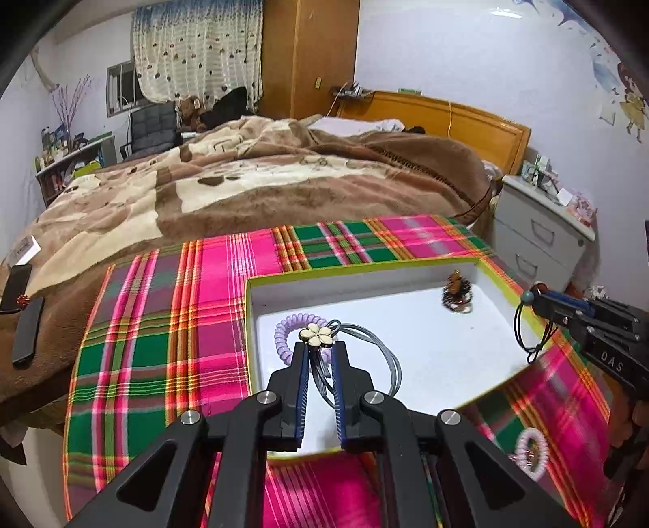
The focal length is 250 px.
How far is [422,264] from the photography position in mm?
256

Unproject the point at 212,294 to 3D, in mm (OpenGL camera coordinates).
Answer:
(-113, -11, -240)

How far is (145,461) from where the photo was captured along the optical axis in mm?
40

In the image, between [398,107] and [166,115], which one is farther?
[166,115]

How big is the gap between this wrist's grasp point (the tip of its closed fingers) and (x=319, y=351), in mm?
10

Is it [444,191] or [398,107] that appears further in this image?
[398,107]

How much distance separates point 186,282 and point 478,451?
285mm

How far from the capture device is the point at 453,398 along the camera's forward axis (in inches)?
6.58

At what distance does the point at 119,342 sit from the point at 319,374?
20.3 centimetres

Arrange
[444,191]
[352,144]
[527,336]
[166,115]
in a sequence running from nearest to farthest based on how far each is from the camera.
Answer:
1. [527,336]
2. [444,191]
3. [352,144]
4. [166,115]

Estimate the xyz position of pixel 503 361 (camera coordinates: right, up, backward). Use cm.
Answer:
(18.2, -7.7, -19.2)

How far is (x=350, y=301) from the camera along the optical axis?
0.801 feet

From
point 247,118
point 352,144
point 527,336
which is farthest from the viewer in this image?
point 247,118

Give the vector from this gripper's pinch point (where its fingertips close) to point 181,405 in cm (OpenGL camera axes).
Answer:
(-10.4, -5.6, -1.8)

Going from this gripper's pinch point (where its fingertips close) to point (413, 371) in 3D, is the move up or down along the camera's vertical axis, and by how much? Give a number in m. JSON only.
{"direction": "down", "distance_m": 0.037}

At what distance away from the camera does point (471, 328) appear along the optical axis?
22.5 cm

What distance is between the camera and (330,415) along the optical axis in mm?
158

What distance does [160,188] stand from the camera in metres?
0.571

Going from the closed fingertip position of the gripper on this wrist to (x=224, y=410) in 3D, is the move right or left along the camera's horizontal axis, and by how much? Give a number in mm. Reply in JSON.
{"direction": "left", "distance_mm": 70}

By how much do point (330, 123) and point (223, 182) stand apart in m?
1.170

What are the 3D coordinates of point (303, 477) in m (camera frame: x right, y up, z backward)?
(-0.011, -0.122, -0.123)

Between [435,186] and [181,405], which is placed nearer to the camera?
[181,405]

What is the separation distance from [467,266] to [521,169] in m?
1.061

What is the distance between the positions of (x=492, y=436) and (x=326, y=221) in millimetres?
472

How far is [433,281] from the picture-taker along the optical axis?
270mm

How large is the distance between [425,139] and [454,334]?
850 mm

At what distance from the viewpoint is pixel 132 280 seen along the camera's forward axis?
241 mm
